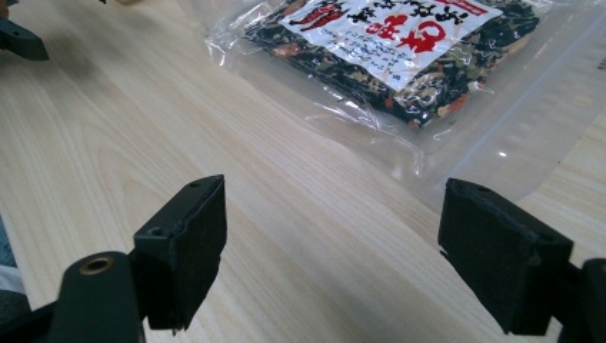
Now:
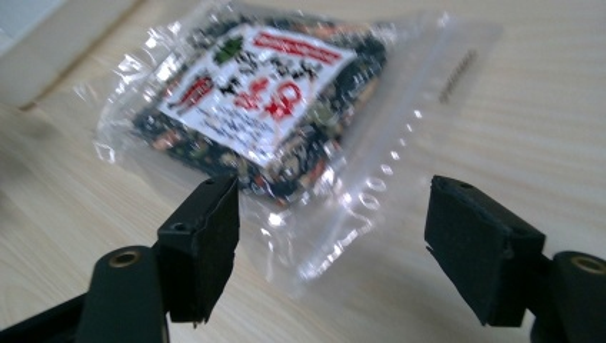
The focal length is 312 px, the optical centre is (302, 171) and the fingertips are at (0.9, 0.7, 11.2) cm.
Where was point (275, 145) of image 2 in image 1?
[412, 73]
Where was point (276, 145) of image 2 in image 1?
[413, 73]
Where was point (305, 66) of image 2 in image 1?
[449, 12]
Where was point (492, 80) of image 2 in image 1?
out of view
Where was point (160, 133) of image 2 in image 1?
[279, 44]
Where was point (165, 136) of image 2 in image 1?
[284, 47]
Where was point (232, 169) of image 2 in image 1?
[360, 86]
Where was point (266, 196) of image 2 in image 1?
[397, 116]
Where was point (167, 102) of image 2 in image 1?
[289, 19]
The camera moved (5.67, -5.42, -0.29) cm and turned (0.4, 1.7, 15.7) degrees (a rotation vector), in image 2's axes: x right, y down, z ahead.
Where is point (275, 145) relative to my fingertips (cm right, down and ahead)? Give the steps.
In image 1: (412, 73)
Lens distortion: small
With the camera's turn undone = (412, 73) rotated by (-0.4, -1.7, -15.7) degrees = (372, 52)
Parallax in x = 372 - 275 = 97 px
Pixels from centre = 372 - 302 = 70 px
Depth = (focal length * move right - pixels from centre * move ahead) / parallax = (312 * 5.67 - 70 * (-0.29)) / 97 = (1769.04 - (-20.3)) / 97 = 1789.34 / 97 = 18.4 cm
Right of the camera = (x - centre x) * depth / focal length = (275 - 302) * 18.4 / 312 = -1.6 cm
Down from the camera = (y - centre y) * depth / focal length = (145 - 171) * 18.4 / 312 = -1.5 cm
From the fingertips = (right, down, depth) - fingertips = (-1.6, -1.5, 18.4) - (0.9, 0.7, 11.2) = (-2.5, -2.2, 7.2) cm
Is that point where the fingertips would close? no
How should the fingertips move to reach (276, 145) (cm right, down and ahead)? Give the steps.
In image 1: (413, 73)
Lens distortion: small
With the camera's turn undone = (413, 73) rotated by (-0.4, -1.7, -15.7) degrees = (373, 51)
Parallax in x = 373 - 276 = 97 px
Pixels from centre = 373 - 302 = 71 px
Depth = (focal length * move right - pixels from centre * move ahead) / parallax = (312 * 5.67 - 71 * (-0.29)) / 97 = (1769.04 - (-20.59)) / 97 = 1789.63 / 97 = 18.4 cm
Right of the camera = (x - centre x) * depth / focal length = (276 - 302) * 18.4 / 312 = -1.5 cm
Down from the camera = (y - centre y) * depth / focal length = (145 - 171) * 18.4 / 312 = -1.5 cm
From the fingertips = (right, down, depth) - fingertips = (-1.5, -1.5, 18.4) - (0.9, 0.7, 11.2) = (-2.4, -2.2, 7.2) cm
Is that point where the fingertips would close? no
